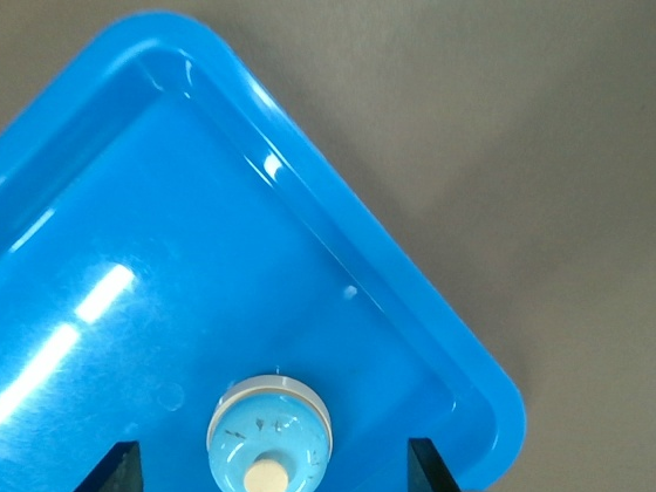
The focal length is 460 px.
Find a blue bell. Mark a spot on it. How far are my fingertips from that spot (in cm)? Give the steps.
Where the fingertips would meet: pixel (273, 448), depth ≈ 16.4 cm
Blue bell: pixel (268, 442), depth ≈ 20.7 cm
Ahead = object depth − fingertip depth = 20.7 − 16.4 = 4.3 cm
Right of the fingertips ≈ -0.5 cm
Down from the fingertips ≈ 1.3 cm
Distance = √(ahead² + right² + down²) = √(4.3² + (-0.5)² + 1.3²) = 4.5 cm
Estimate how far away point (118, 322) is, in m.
0.230
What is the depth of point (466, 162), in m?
0.221
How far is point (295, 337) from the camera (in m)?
0.235
